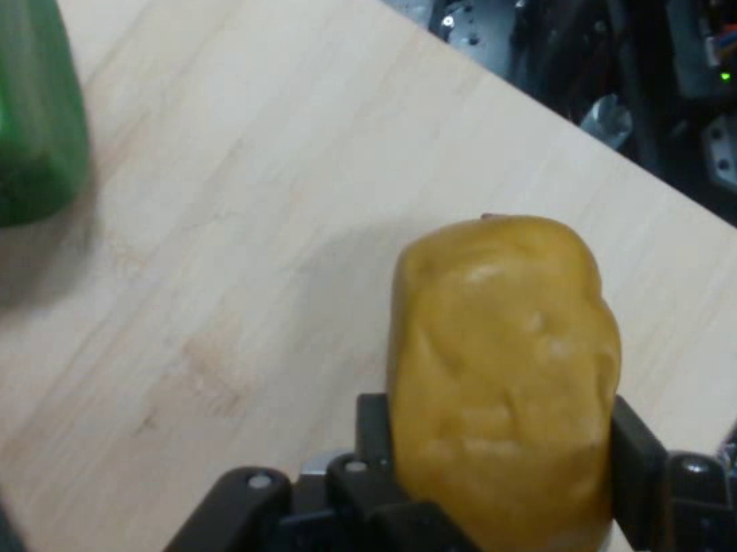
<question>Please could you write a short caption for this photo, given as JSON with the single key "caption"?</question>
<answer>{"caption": "A black gripper holding a lumpy yellow object over a pale wooden surface"}</answer>
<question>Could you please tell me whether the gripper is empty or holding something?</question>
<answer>The gripper is holding a lumpy, mustard-yellow object between its jaws.</answer>
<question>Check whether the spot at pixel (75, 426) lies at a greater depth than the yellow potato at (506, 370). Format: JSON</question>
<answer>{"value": true}</answer>
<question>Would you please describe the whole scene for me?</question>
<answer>A black gripper at the bottom of the view holds a lumpy, mustard-yellow object above a pale wooden surface. Part of a green object is visible at the upper left. Beyond the edge of the wood, at the upper right, there is dark equipment with a small green light.</answer>
